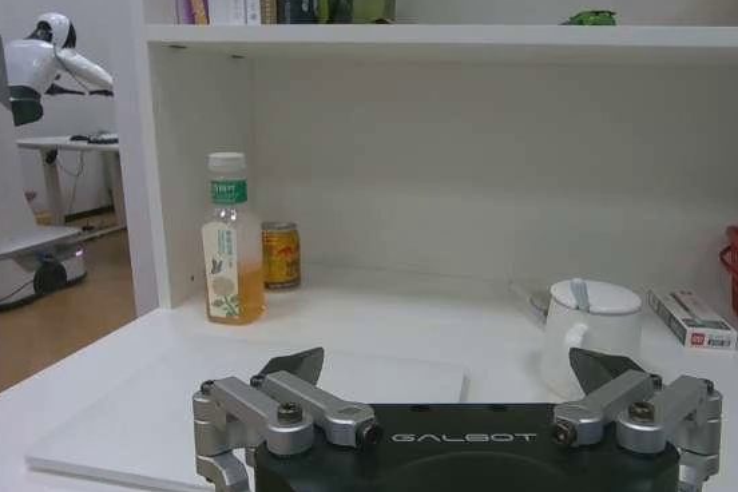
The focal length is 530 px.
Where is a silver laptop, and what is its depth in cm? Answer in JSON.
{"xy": [151, 416], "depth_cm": 42.7}
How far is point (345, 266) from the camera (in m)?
0.861
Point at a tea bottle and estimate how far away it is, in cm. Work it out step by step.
Pixel: (233, 243)
Edges: (227, 151), (236, 324)
Apparent span = √((236 − 227)² + (324 − 151)²) = 173 px
Actual span ≈ 20.4 cm
Distance from the camera = focal length × actual span / apparent span = 530 × 20.4 / 173 = 62.5 cm
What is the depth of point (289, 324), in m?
0.640
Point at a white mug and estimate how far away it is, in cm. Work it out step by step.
Pixel: (590, 330)
Edges: (545, 335), (640, 346)
Apparent span = √((640 − 545)² + (346 − 335)²) = 96 px
Actual span ≈ 8.6 cm
Distance from the camera = focal length × actual span / apparent span = 530 × 8.6 / 96 = 47.5 cm
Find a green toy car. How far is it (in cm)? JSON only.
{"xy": [587, 16], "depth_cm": 55.1}
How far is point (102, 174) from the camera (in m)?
4.168
